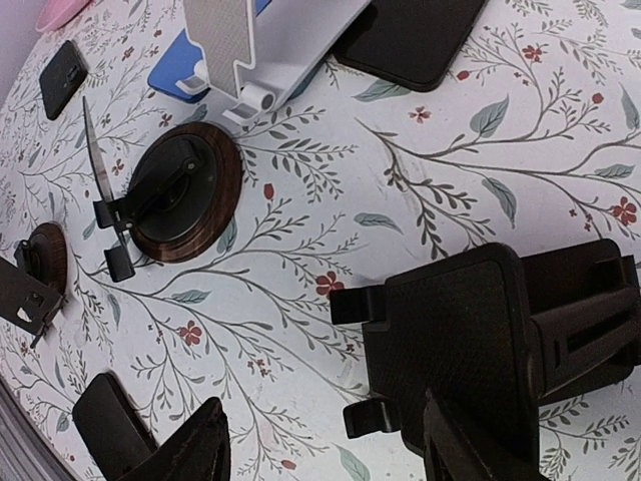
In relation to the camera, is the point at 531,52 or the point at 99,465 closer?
the point at 531,52

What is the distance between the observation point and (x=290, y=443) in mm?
156

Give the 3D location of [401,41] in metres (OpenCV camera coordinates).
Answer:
(0.047, -0.116, 0.175)

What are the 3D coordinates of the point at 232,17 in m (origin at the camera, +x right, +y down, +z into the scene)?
(-0.042, -0.104, 0.134)

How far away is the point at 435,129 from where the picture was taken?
167mm

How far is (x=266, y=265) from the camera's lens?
179mm

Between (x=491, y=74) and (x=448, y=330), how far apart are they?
152 mm

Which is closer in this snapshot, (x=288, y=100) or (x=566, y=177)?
(x=566, y=177)

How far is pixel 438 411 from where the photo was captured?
0.081 m

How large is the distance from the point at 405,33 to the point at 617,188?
150 millimetres

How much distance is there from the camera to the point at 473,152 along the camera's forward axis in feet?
0.520

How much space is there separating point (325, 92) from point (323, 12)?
0.055 meters

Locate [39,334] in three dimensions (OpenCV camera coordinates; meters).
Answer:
(-0.241, 0.082, 0.215)

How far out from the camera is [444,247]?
0.155 metres

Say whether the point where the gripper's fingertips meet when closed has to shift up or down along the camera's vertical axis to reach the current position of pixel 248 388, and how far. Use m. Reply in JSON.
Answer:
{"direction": "down", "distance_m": 0.028}

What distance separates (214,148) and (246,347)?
0.115 m

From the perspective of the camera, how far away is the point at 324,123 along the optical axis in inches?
7.30

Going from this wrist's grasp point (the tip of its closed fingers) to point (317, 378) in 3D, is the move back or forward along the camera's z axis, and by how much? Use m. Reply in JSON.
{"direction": "forward", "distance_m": 0.066}

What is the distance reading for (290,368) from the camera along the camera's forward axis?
0.164m

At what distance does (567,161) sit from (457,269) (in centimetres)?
11.6

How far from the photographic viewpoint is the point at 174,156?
0.181 meters

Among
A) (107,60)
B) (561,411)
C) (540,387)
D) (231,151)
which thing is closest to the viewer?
(540,387)

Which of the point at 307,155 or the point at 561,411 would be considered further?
the point at 307,155

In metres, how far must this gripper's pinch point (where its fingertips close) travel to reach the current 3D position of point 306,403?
0.072

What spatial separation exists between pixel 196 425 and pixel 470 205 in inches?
5.74

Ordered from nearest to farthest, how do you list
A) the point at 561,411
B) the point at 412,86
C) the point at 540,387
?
the point at 540,387, the point at 561,411, the point at 412,86

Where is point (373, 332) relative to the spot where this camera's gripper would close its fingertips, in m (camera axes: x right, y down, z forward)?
(0.020, -0.014, 0.043)
